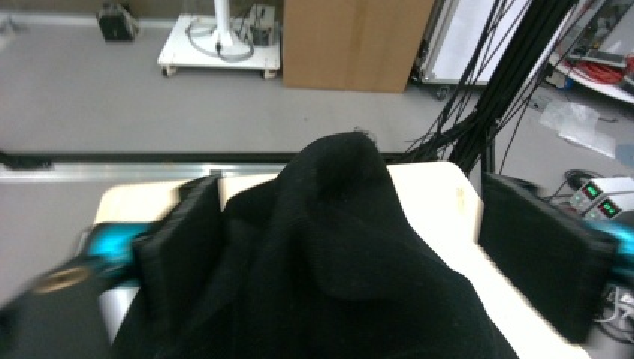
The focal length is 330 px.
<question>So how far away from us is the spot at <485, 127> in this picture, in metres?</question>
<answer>1.280 metres or so.</answer>
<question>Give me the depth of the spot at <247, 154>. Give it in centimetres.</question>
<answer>Somewhere near 145.2 centimetres.</answer>
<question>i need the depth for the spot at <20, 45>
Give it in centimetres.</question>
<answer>191.7 centimetres or so.</answer>
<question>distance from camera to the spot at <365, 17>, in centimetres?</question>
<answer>165.4 centimetres, roughly.</answer>
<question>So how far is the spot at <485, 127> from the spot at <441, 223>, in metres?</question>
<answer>Looks like 0.969 metres.</answer>
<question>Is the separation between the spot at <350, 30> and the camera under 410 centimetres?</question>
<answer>Yes</answer>
